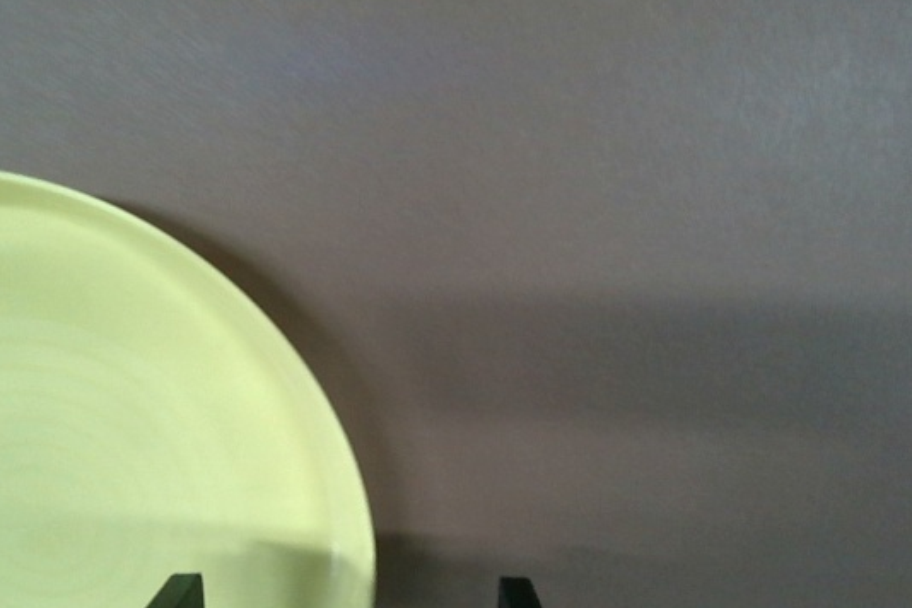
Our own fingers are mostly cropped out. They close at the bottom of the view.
What is the fingertip distance to the pale green plate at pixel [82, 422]?
Answer: 3.3 inches in a straight line.
